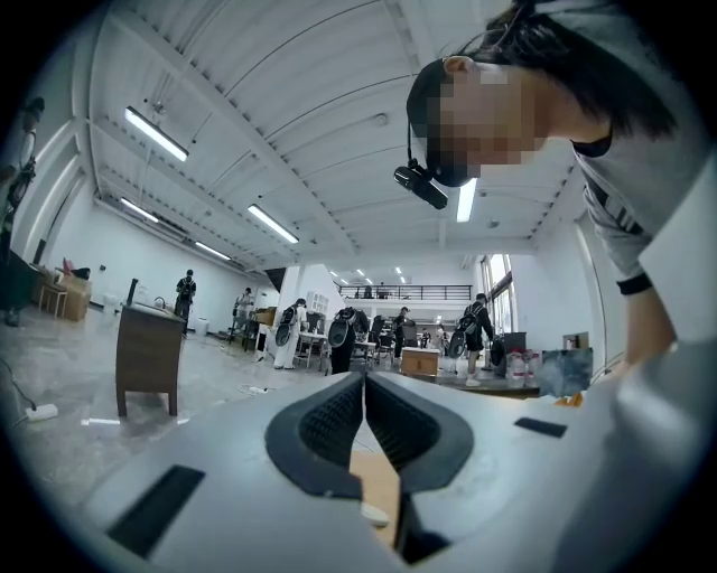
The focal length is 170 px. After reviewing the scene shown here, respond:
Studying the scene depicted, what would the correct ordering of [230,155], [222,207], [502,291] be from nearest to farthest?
1. [230,155]
2. [222,207]
3. [502,291]

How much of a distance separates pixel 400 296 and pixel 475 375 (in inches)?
142.57

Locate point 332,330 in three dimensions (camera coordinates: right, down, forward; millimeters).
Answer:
(-457, 730, 2731)

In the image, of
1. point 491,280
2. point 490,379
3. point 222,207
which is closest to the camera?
point 490,379

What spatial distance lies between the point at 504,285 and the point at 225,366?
7.21 metres

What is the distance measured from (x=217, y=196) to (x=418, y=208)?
3694mm

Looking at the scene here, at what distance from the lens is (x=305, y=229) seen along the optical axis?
3.44 metres

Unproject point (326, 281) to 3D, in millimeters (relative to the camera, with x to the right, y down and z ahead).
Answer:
(-1114, -190, 5597)

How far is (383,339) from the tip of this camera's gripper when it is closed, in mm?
3963

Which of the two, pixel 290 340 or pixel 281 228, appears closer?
pixel 281 228

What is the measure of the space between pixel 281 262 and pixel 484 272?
7011 millimetres

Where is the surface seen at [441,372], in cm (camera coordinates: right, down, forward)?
(172.2, 178.6, 309.7)

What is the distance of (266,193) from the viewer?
241.5 centimetres

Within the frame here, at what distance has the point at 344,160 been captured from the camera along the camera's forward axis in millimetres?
1820

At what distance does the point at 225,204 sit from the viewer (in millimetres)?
2650

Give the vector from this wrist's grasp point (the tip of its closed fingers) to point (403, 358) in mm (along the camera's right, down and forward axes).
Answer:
(710, 1114, 2453)

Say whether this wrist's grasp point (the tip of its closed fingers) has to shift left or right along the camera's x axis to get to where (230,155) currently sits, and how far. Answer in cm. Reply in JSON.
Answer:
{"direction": "left", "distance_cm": 182.4}

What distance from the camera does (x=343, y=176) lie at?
2.06 metres

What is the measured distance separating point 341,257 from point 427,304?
3.51 m

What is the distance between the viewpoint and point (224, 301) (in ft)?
15.56

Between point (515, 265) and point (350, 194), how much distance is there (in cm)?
423.1

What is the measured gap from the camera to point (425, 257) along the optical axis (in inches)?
135.92

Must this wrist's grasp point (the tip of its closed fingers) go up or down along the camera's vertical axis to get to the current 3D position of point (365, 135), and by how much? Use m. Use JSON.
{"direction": "up", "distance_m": 1.724}

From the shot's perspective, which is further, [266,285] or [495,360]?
[266,285]

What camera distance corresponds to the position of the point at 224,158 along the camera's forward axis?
1676 mm

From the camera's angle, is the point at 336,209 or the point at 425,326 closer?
the point at 336,209

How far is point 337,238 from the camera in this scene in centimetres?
331.6
